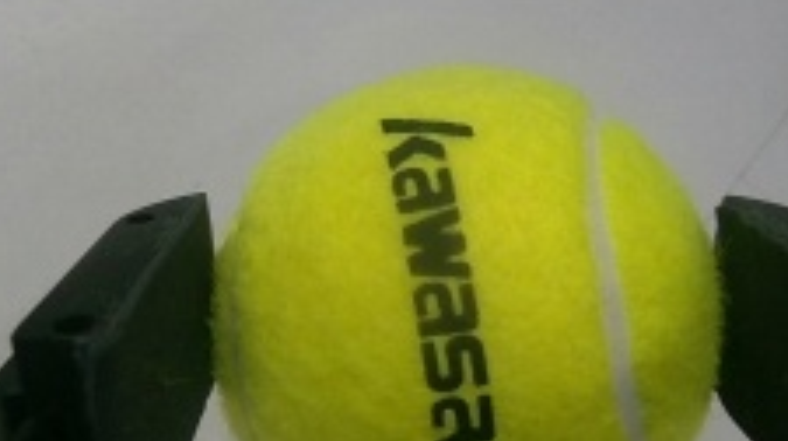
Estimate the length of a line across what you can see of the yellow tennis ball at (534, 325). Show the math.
Real size ≈ 5.6 cm
Edges: (215, 325), (716, 325)
Size in pixels = 716 - 215 = 501 px
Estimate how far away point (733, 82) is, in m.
0.208
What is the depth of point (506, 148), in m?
0.072
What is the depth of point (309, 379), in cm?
7.3
